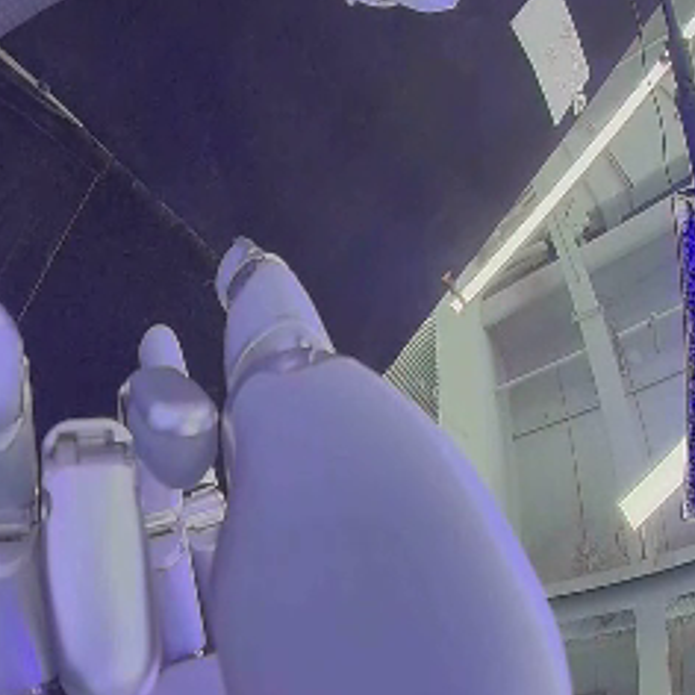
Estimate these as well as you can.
Seen from the camera, pixel 472,393 lies at a depth of 261 cm.
Measured from the camera, pixel 210,80 is 81 cm away.
As the crow flies, pixel 543,563 to pixel 513,295 is 164 cm.
Measured from the camera, pixel 563,248 is 276 cm away.
Pixel 210,80 and pixel 563,248 are 273 cm apart.
